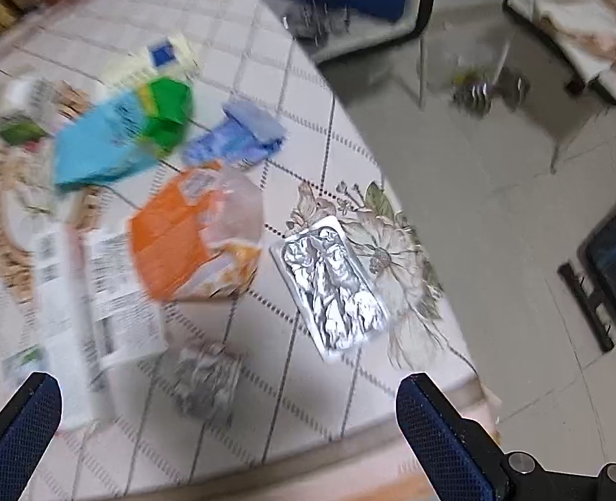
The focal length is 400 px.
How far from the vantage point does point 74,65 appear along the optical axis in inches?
19.32

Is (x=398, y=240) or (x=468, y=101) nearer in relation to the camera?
(x=398, y=240)

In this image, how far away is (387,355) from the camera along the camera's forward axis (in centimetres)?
31.8

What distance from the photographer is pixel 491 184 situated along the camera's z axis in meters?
1.159

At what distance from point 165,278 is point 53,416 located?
0.231m

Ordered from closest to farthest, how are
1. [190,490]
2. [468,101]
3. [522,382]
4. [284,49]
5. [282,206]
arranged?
1. [190,490]
2. [282,206]
3. [284,49]
4. [522,382]
5. [468,101]

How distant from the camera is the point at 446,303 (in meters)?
0.334

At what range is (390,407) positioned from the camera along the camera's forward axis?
11.95 inches

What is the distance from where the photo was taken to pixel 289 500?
0.927ft

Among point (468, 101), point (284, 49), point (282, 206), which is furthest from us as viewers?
point (468, 101)

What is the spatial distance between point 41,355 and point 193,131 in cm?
29.6

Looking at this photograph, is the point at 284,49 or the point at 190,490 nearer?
the point at 190,490

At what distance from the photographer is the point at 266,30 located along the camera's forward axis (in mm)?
459

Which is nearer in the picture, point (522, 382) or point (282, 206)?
point (282, 206)

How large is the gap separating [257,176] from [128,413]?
257mm

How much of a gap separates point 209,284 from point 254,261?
0.039 m

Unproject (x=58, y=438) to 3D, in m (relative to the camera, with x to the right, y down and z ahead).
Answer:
(-0.240, 0.190, 0.310)

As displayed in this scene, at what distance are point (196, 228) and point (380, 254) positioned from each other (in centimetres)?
15.8

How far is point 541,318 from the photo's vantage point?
100.5 centimetres

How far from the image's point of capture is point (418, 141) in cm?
123.1

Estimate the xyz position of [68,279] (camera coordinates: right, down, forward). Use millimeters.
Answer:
(-227, 27, 333)

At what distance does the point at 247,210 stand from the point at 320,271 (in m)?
0.085

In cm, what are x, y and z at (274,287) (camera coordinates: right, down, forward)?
(-2.9, 3.2, 34.8)
